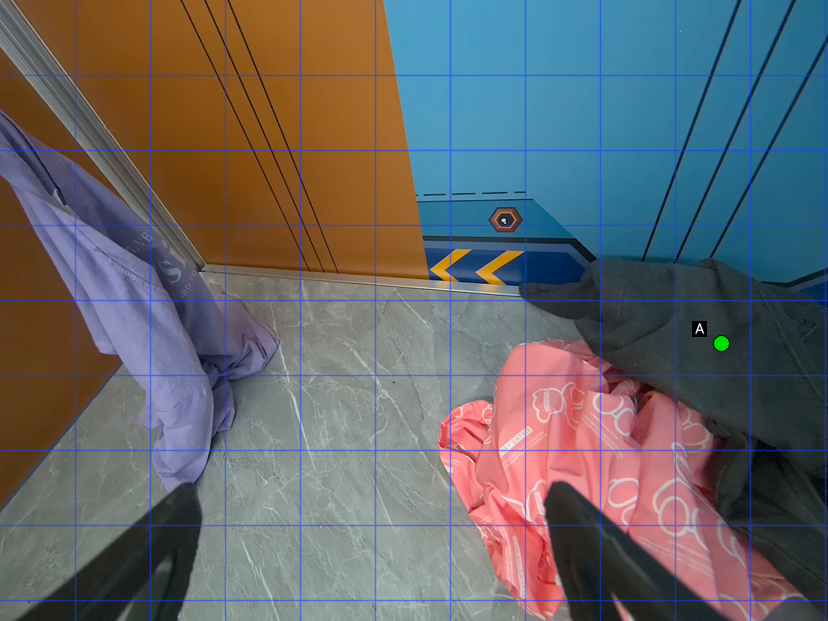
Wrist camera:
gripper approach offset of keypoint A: 19.4 centimetres
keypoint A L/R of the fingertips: right
